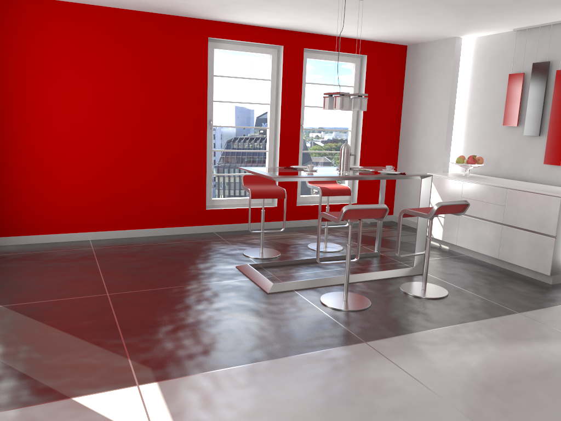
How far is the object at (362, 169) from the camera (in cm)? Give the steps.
Opposite edges: (350, 168), (374, 169)
Physical size ≈ 23.6 cm
Apparent size = √((374 − 350)² + (169 − 168)²) = 24 px
Focal length ≈ 490 px
Depth = focal length × physical size ÷ apparent size = 490 × 23.6 ÷ 24 = 481.8 cm
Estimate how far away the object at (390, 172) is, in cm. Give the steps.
Opposite edges: (377, 171), (400, 172)
Physical size ≈ 22.1 cm
Apparent size = √((400 − 377)² + (172 − 171)²) = 23 px
Depth = focal length × physical size ÷ apparent size = 490 × 22.1 ÷ 23 = 470.8 cm
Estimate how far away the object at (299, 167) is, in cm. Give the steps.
Opposite edges: (288, 167), (307, 168)
Physical size ≈ 18.6 cm
Apparent size = √((307 − 288)² + (168 − 167)²) = 19 px
Depth = focal length × physical size ÷ apparent size = 490 × 18.6 ÷ 19 = 479.7 cm
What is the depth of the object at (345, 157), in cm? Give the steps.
Opposite edges: (346, 141), (344, 173)
Physical size ≈ 30.3 cm
Apparent size = √((346 − 344)² + (173 − 141)²) = 32 px
Depth = focal length × physical size ÷ apparent size = 490 × 30.3 ÷ 32 = 464.0 cm
